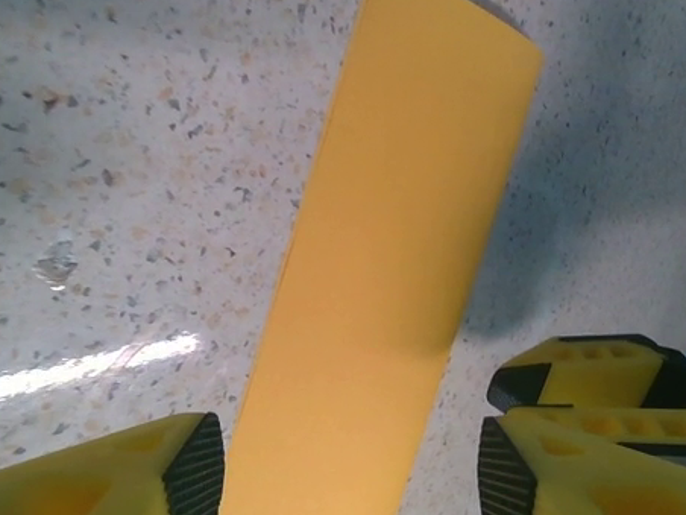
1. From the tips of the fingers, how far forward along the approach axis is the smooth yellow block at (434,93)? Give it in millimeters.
About 123 millimetres.
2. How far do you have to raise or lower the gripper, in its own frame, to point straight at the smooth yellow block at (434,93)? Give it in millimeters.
Up by 24 millimetres.
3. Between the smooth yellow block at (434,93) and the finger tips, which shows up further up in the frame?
The smooth yellow block at (434,93).
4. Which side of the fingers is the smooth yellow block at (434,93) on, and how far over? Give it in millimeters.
Right by 27 millimetres.
